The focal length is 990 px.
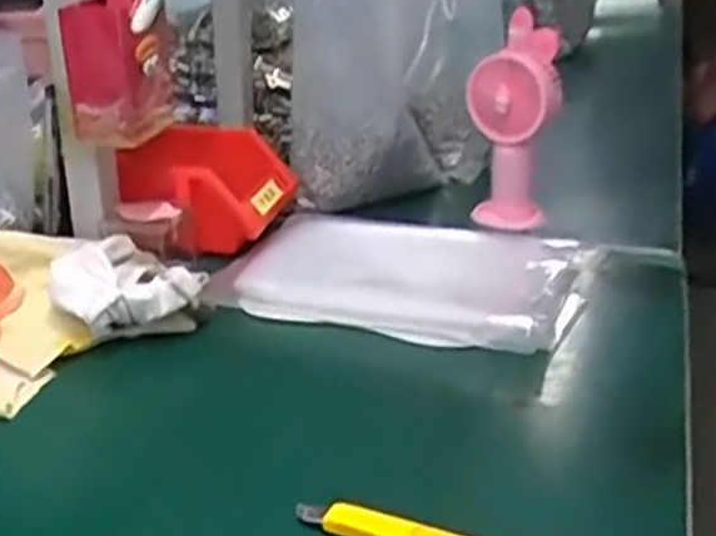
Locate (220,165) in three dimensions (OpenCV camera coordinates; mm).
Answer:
(-130, -97, 933)

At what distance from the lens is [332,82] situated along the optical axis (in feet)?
3.07

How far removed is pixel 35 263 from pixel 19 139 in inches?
4.17

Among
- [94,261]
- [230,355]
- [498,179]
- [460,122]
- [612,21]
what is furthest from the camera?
[612,21]

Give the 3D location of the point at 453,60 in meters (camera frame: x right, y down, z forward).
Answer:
(0.109, -0.236, 1.134)

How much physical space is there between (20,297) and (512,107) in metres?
0.44

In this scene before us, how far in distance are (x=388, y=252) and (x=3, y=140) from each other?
31.0 centimetres

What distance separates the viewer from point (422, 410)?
0.72 m

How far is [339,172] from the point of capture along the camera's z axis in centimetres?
91.5

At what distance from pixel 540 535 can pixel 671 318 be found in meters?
0.19

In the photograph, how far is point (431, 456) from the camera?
739mm

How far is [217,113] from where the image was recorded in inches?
43.83

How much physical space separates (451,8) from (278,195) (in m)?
0.33

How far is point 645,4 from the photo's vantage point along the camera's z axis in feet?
7.47

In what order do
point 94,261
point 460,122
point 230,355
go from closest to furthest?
1. point 94,261
2. point 230,355
3. point 460,122

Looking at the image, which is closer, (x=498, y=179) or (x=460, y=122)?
(x=498, y=179)

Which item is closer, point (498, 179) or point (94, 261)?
point (94, 261)

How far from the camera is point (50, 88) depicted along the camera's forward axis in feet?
2.46

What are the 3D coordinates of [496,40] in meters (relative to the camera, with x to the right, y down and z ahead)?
(0.152, -0.251, 1.100)

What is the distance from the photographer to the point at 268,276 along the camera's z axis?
29.85 inches

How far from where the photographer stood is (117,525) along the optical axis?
2.597 ft

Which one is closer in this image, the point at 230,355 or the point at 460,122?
the point at 230,355

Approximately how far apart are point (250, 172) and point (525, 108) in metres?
0.26
